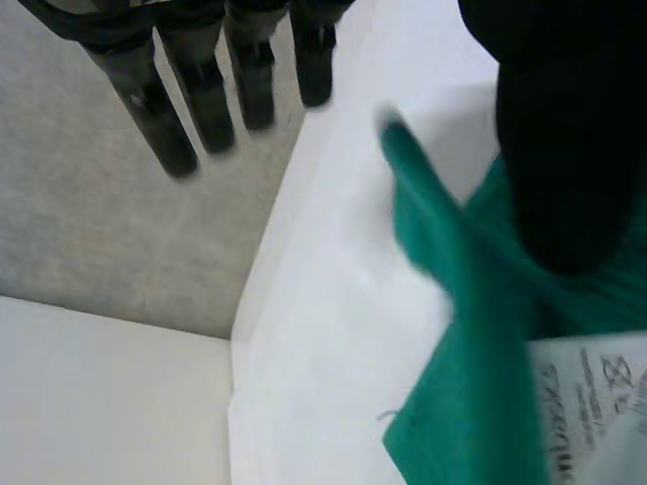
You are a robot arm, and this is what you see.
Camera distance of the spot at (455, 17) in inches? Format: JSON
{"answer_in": 8.7}
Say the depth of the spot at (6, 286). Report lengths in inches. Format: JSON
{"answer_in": 20.9}
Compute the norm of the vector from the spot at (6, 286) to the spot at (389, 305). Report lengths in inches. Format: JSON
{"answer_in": 22.3}
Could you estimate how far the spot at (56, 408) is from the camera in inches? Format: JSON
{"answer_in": 15.4}
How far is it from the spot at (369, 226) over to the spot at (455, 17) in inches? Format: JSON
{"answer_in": 5.1}
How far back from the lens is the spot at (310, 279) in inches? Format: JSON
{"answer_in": 13.0}
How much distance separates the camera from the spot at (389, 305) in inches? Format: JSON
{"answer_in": 8.1}
